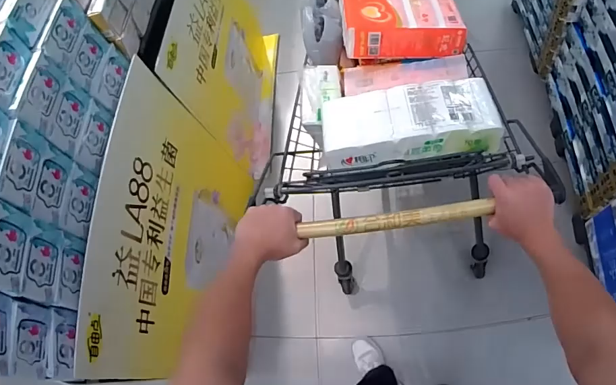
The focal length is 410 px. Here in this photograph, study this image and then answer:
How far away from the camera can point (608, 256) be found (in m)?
1.058

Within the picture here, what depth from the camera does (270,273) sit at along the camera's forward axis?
63.16 inches

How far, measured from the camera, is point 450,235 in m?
1.504

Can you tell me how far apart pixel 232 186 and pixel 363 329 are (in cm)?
76.1

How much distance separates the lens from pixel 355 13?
0.900 m

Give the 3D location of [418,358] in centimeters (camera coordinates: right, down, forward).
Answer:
(39.0, 64.8, 144.5)

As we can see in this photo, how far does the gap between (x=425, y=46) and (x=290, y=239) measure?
1.935ft

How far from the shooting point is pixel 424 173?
773mm

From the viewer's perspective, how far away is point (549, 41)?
129.2cm

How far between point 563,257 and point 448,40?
0.646 m

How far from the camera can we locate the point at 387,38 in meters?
0.890

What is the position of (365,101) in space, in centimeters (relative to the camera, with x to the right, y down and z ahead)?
(12.0, -18.9, 84.0)

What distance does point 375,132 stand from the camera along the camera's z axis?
783mm

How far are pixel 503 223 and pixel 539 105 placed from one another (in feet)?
4.451

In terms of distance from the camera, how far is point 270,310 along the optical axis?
158.9cm

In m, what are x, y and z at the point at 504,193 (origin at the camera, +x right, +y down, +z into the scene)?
(0.276, 0.009, 0.540)
